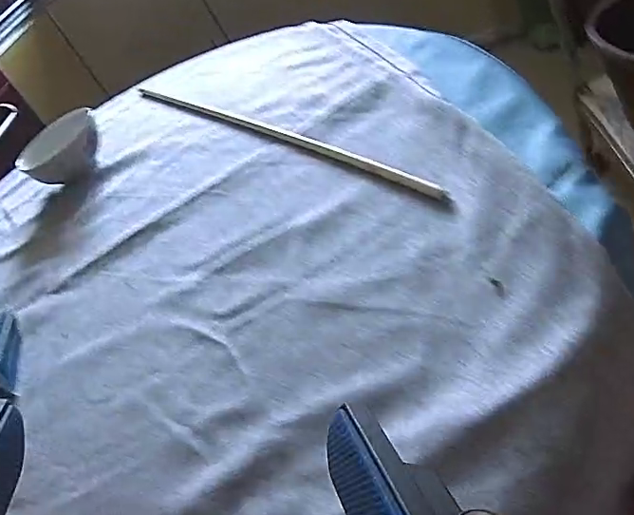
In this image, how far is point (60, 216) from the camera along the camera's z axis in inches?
24.44

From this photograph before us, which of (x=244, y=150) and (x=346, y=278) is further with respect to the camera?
(x=244, y=150)

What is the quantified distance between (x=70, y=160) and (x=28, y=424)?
1.171 ft

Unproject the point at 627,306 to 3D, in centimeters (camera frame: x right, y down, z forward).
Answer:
(16.1, 2.4, 26.7)

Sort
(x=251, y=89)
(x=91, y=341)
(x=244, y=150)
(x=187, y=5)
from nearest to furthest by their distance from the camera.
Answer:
(x=91, y=341), (x=244, y=150), (x=251, y=89), (x=187, y=5)

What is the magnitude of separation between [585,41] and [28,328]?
3.532ft

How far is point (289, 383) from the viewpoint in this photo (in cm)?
33.4

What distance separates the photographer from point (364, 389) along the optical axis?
0.310 m

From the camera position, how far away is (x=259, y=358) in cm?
35.7

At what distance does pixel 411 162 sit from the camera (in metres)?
0.425

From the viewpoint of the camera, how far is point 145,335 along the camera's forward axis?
0.415 meters

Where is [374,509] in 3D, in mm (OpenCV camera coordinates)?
(12, 43, 94)

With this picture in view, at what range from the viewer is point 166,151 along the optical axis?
61.7 centimetres

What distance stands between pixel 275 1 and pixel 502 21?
0.661 meters

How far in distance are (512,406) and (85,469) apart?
264 mm

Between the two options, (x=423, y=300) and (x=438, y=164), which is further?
(x=438, y=164)

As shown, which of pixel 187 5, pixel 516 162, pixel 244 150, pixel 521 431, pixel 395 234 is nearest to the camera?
pixel 521 431

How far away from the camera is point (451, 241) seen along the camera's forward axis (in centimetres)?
35.8

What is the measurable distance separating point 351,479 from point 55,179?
2.124 ft

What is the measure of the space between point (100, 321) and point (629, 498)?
1.319 ft

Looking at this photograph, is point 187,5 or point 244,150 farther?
point 187,5

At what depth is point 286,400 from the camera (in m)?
0.326

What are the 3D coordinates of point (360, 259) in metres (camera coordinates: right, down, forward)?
(0.028, 0.002, 0.381)
